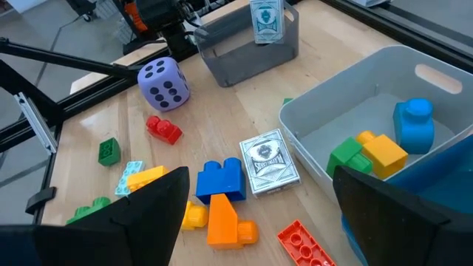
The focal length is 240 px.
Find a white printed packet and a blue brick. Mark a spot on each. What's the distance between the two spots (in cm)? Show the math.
White printed packet: pixel (269, 162), depth ≈ 33.6 cm
Blue brick: pixel (221, 178), depth ≈ 32.9 cm
Difference across the image ≈ 7.0 cm
Depth difference = 33.6 - 32.9 = 0.7 cm
Total distance = √(difference across the image² + depth difference²) = √(7.0² + 0.7²) = 7.0 cm
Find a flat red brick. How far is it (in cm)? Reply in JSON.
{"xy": [303, 244], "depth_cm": 26.4}
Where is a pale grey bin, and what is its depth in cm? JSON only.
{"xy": [347, 117], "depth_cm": 35.9}
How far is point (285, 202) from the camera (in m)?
0.313
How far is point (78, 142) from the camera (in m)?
0.536
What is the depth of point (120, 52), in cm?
266.5
